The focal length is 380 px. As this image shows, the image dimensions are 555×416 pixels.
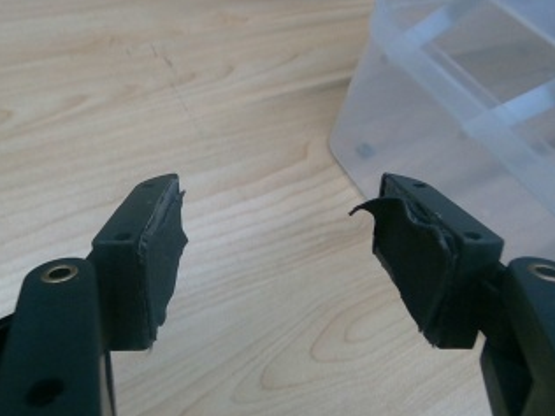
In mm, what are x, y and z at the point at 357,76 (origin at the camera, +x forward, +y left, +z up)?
(232, -48, 79)

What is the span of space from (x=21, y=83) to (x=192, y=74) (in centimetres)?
12.3

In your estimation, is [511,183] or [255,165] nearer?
[511,183]

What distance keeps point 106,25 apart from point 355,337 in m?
0.31

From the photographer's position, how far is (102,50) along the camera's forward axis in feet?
0.96

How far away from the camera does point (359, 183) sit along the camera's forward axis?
26.0 cm

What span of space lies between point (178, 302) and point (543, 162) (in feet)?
0.57

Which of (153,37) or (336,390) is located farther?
(153,37)

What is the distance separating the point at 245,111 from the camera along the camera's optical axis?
28.5 centimetres

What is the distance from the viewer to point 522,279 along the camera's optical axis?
0.07 meters

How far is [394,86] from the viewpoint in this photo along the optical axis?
208 millimetres

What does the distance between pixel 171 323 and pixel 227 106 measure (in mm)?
167

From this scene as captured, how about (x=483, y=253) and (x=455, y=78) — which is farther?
(x=455, y=78)

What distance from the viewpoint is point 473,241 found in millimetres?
79

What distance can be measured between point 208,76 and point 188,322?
7.75 inches

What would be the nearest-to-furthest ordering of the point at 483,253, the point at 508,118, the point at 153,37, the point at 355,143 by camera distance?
the point at 483,253 < the point at 508,118 < the point at 355,143 < the point at 153,37

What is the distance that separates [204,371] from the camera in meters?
0.18

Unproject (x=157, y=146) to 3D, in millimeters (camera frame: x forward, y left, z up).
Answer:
(250, 81, 41)

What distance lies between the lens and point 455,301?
3.31 inches

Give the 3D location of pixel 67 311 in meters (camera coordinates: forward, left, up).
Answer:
(0.060, 0.035, -0.017)

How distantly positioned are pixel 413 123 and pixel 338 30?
21.3 centimetres

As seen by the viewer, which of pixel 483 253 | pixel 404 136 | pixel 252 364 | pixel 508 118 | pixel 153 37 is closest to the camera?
pixel 483 253

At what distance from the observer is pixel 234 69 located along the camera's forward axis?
311mm
